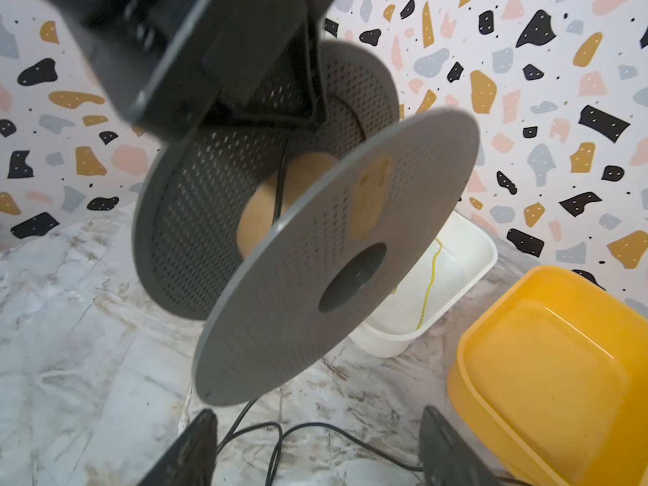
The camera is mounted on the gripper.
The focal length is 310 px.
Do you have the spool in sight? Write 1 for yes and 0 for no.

1

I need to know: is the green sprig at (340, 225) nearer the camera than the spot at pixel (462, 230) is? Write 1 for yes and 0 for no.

Not in the image

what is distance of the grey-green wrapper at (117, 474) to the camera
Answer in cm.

Not in view

